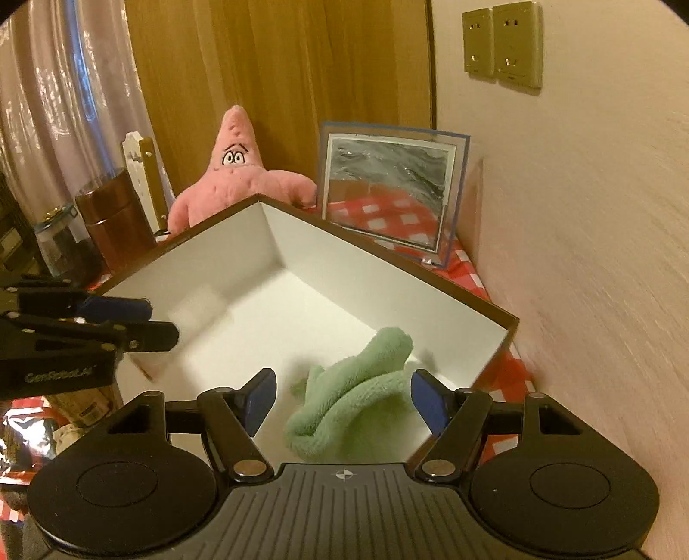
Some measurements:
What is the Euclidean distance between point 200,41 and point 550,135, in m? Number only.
0.523

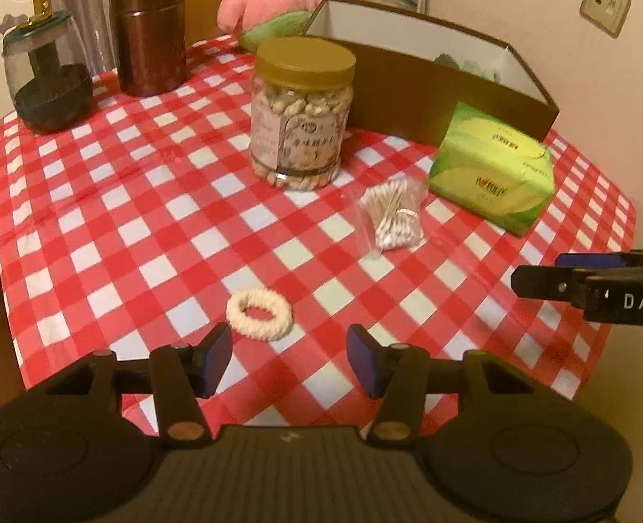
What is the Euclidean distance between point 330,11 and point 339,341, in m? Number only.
0.546

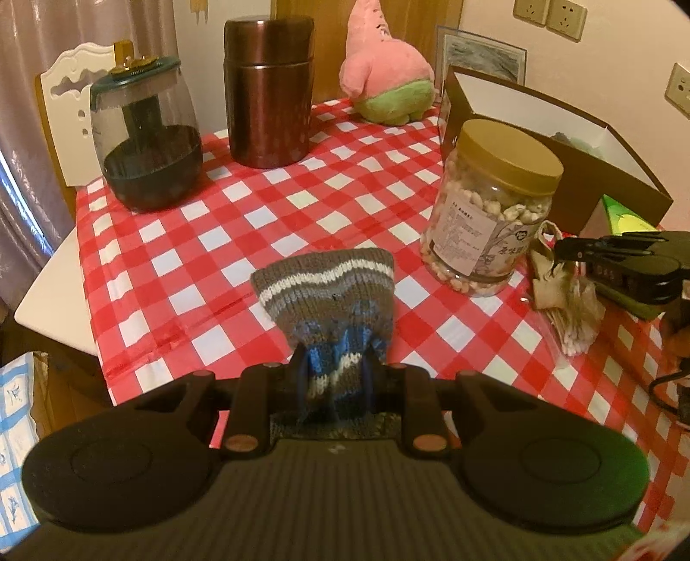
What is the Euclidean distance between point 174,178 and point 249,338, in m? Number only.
0.201

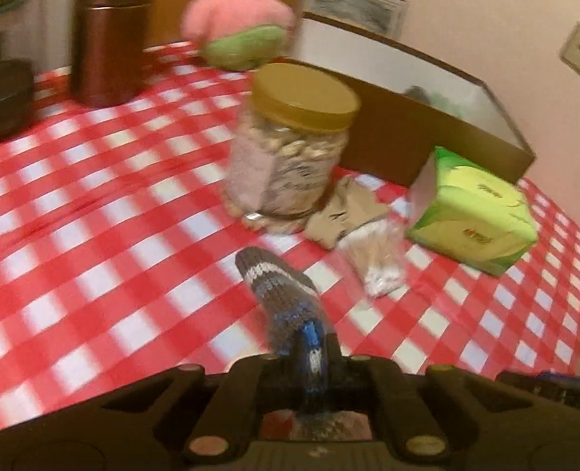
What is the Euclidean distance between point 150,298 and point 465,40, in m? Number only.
0.717

